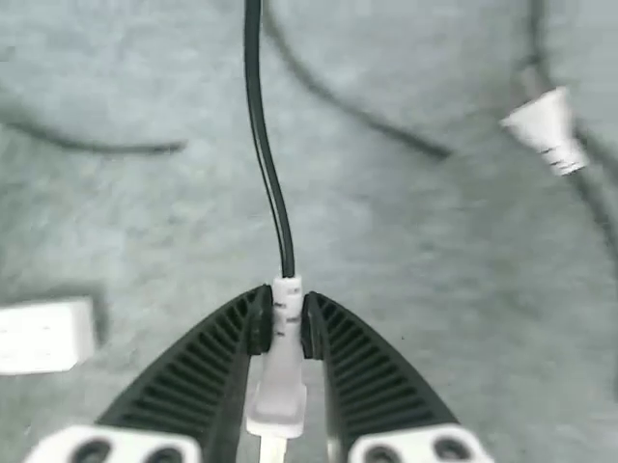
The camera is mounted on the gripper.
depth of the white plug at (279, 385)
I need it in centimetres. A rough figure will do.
It's roughly 13 centimetres from the lens.

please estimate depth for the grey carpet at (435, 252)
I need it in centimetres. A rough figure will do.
The grey carpet at (435, 252) sits about 22 centimetres away.

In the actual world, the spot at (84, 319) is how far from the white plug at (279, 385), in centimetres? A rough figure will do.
Around 14 centimetres.

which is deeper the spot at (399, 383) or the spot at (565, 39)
The spot at (565, 39) is farther.

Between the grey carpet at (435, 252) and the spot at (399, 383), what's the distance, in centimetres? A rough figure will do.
It's about 13 centimetres.

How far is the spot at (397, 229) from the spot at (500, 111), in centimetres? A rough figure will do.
Close to 8 centimetres.

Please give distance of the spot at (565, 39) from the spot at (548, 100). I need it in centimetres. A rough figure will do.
Looks like 3 centimetres.

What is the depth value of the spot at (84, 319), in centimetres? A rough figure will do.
It's 22 centimetres away.

